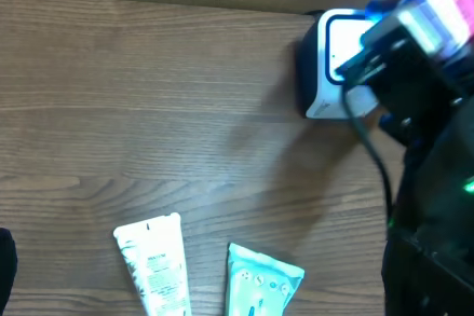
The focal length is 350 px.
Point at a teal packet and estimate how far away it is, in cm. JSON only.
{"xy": [265, 279], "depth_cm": 38.8}
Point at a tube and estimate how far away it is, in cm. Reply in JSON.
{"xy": [150, 238], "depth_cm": 38.4}
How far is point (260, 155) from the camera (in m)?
0.46
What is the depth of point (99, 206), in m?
0.41
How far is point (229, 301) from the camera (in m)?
0.38
